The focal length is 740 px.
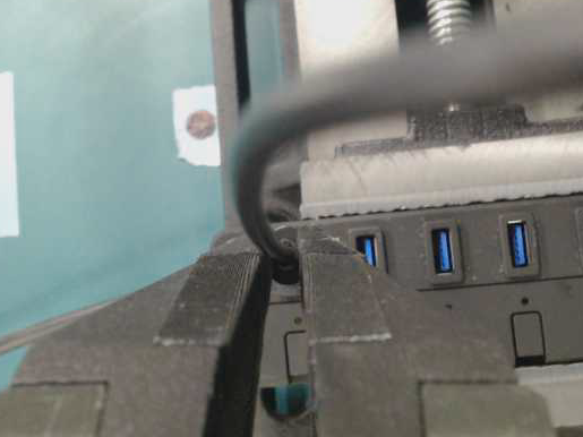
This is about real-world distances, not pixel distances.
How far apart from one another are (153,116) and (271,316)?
106 millimetres

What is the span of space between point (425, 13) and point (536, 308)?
0.375ft

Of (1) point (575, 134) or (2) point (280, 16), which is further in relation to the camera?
(2) point (280, 16)

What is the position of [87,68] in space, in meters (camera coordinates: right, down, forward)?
(-0.076, -0.056, 0.279)

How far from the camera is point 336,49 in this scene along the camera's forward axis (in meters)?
0.241

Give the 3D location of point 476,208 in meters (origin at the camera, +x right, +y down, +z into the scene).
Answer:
(0.052, -0.003, 0.204)

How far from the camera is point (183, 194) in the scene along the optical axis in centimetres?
26.9

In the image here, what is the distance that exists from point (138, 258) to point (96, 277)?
0.017m

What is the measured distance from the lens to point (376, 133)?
23.5 cm

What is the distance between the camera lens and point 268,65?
0.896ft

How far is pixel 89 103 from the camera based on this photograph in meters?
0.277

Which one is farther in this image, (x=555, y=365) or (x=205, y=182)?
(x=205, y=182)

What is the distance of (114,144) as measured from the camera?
10.79 inches

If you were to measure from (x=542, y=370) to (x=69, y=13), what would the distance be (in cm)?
21.2

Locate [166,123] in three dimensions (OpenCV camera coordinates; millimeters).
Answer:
(-46, -35, 273)

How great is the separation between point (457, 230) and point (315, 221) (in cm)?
4.0

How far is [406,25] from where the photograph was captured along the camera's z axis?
0.254 m

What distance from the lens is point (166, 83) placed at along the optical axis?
0.902ft

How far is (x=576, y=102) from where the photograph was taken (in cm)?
23.1

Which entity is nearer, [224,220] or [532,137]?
[532,137]
